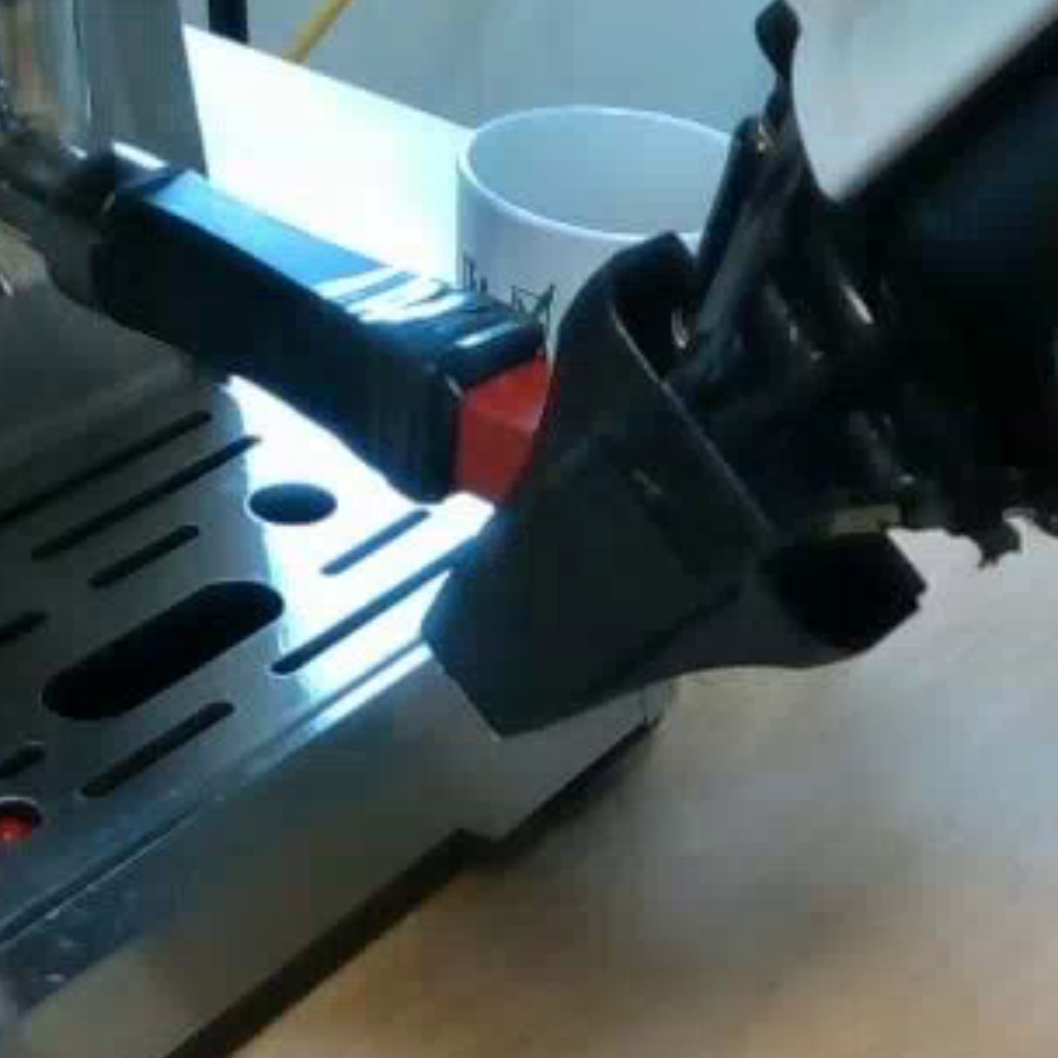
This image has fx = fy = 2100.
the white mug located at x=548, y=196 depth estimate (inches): 21.8
